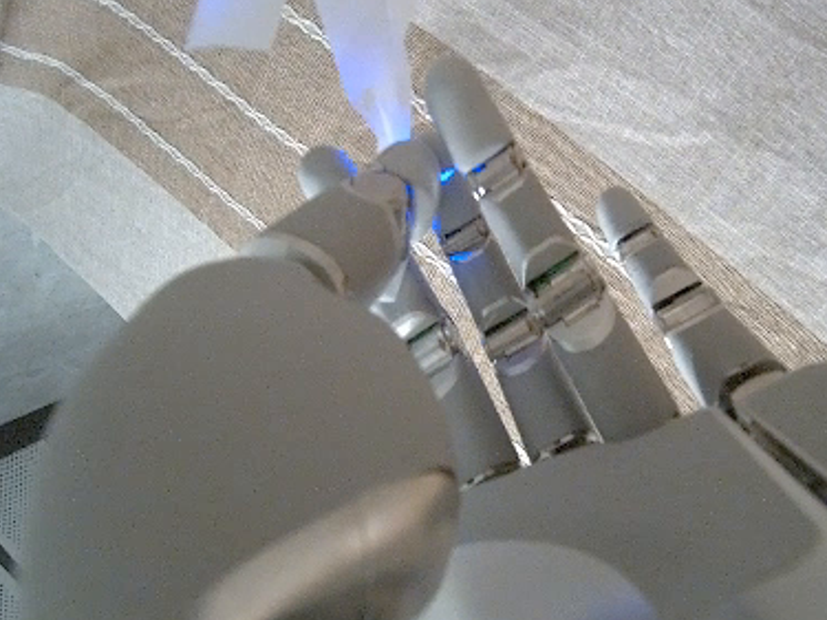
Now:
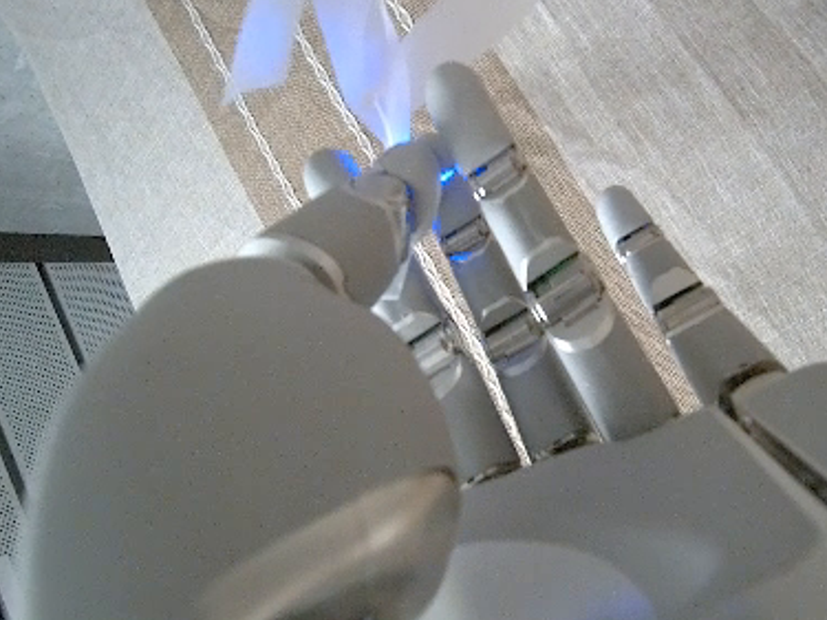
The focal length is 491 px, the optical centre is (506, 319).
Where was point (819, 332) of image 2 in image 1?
[826, 137]
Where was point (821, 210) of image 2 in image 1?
[785, 8]
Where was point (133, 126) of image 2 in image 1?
[136, 249]
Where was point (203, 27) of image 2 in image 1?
[151, 131]
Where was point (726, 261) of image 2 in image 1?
[704, 111]
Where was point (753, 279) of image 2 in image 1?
[737, 116]
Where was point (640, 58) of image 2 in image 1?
out of view
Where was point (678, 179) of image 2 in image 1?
[624, 52]
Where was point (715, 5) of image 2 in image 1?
out of view
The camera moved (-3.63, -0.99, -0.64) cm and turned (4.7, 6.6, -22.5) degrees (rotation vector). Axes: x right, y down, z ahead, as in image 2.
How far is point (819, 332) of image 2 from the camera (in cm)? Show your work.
In image 1: (826, 137)
Lens distortion: small, but non-square pixels can throw off triangulation
Estimated depth ~ 38.3 cm
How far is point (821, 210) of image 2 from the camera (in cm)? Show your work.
In image 1: (785, 8)
Lens distortion: small, but non-square pixels can throw off triangulation
Estimated depth ~ 38.0 cm
